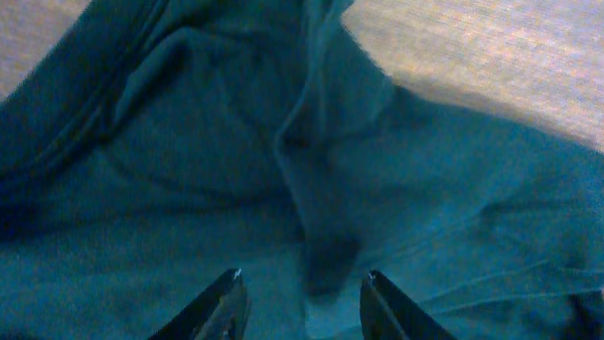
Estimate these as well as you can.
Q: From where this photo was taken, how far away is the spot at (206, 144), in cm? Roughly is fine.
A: 14 cm
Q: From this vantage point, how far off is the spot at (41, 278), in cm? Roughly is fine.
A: 13 cm
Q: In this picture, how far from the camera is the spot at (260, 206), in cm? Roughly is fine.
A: 14 cm
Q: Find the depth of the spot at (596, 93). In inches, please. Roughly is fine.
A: 6 in
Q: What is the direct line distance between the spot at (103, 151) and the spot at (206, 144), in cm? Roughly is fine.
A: 4 cm
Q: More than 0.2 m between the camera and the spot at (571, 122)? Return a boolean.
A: false
